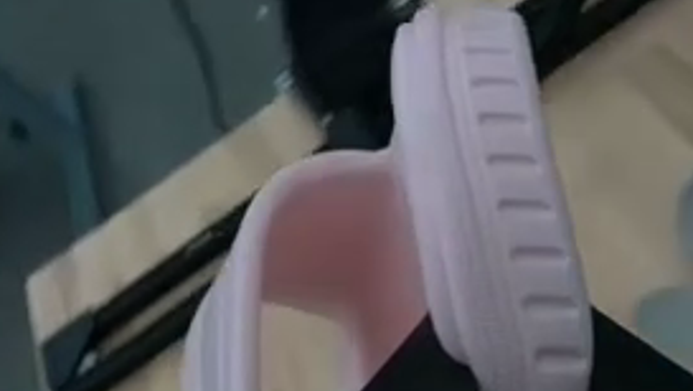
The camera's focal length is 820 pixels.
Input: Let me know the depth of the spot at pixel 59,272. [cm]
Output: 84.5 cm
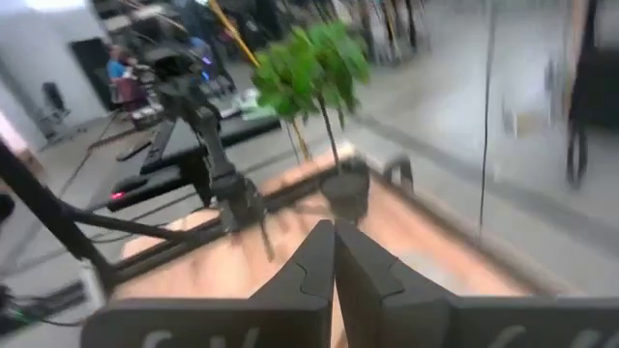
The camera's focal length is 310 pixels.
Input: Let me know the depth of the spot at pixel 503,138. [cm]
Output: 233.7 cm
